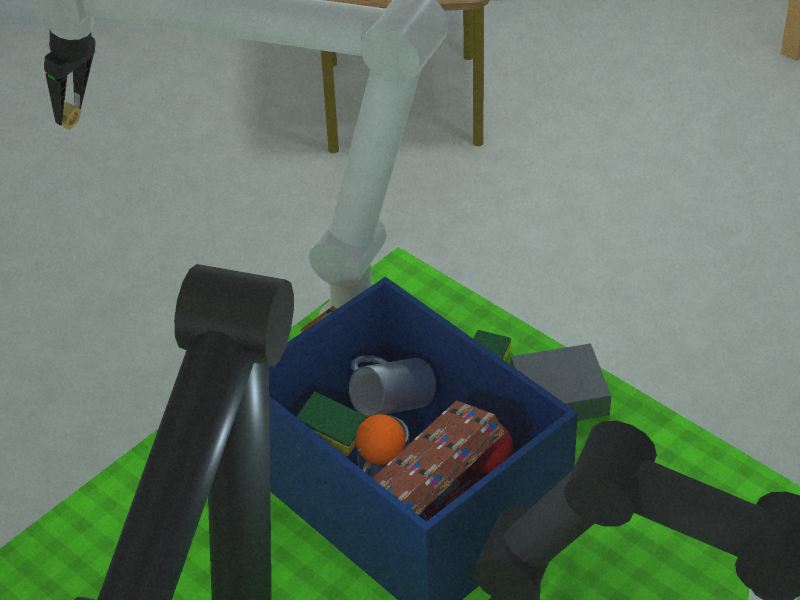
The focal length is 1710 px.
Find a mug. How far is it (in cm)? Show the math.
Pixel: (390, 385)
Edges: (349, 386), (435, 386)
Size in the image = 435 - 349 = 86 px
Actual size ~ 13.1 cm
Depth = focal length * actual size / size in the image = 1710 * 13.1 / 86 = 260.5 cm
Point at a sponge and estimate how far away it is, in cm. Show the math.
Pixel: (332, 422)
Edges: (306, 403), (355, 436)
Size in the image = sqrt((355 - 306)**2 + (436 - 403)**2) = 59 px
Actual size ~ 9.0 cm
Depth = focal length * actual size / size in the image = 1710 * 9.0 / 59 = 260.8 cm
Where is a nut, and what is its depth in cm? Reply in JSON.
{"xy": [70, 116], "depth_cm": 280.6}
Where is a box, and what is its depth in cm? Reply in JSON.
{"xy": [569, 378], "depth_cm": 271.3}
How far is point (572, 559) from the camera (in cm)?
251.5
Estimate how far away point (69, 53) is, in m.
2.672
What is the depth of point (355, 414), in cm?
253.7
